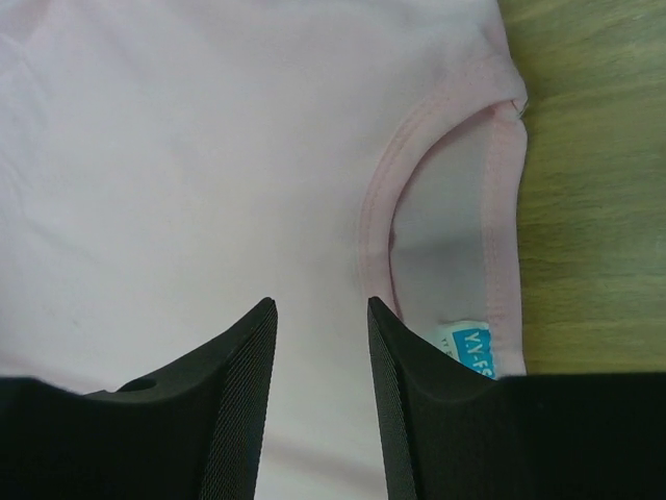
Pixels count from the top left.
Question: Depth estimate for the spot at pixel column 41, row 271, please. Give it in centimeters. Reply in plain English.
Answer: From where the picture was taken, the spot at pixel column 41, row 271 is about 30.1 cm away.

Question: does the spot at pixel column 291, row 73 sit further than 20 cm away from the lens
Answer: No

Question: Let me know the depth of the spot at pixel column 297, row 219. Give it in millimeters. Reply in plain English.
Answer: The depth of the spot at pixel column 297, row 219 is 190 mm.

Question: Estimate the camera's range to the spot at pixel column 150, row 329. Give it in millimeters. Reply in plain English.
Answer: Looking through the camera, the spot at pixel column 150, row 329 is about 267 mm away.

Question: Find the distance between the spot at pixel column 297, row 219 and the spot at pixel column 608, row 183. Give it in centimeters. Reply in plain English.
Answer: In the real scene, the spot at pixel column 297, row 219 and the spot at pixel column 608, row 183 are separated by 12.1 cm, point to point.

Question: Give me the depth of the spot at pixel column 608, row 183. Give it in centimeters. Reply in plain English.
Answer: The camera is separated from the spot at pixel column 608, row 183 by 13.3 cm.

